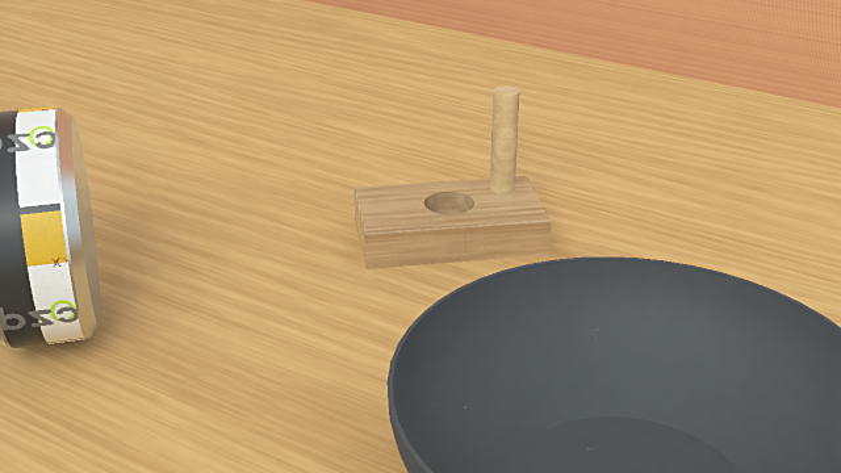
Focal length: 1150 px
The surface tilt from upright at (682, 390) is 56 degrees.
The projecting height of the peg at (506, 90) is 5 centimeters.
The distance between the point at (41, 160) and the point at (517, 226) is 19 centimeters.
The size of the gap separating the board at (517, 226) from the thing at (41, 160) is 11 centimeters.
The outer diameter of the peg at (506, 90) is 1 centimeter.
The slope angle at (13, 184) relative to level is 43 degrees.
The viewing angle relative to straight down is 61 degrees.
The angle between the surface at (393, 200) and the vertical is 90 degrees.
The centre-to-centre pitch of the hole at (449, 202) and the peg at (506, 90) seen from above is 3 centimeters.
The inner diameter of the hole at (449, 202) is 2 centimeters.
